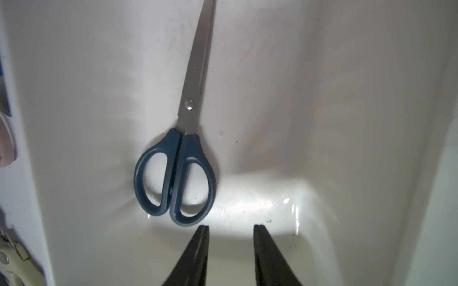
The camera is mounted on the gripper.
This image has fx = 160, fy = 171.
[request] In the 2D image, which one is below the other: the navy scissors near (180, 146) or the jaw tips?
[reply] The jaw tips appear below the navy scissors near (180, 146) in the 2D image.
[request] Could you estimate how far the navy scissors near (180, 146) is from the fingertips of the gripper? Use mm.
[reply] The separation between the fingertips and the navy scissors near (180, 146) measures 66 millimeters.
